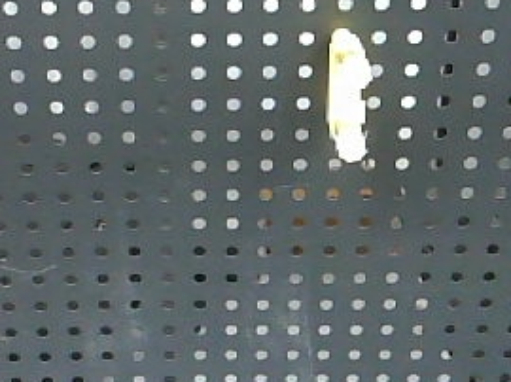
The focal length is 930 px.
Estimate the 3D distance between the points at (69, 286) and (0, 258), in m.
0.036
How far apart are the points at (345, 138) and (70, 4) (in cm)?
12.8
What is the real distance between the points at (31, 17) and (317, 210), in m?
0.160
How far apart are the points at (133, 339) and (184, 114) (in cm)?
12.9
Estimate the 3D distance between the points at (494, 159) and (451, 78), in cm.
4.8
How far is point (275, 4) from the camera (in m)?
0.396
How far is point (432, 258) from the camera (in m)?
0.454
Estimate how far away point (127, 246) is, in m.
0.451
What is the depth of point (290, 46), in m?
0.407
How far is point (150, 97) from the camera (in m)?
0.416
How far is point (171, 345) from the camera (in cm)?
47.7
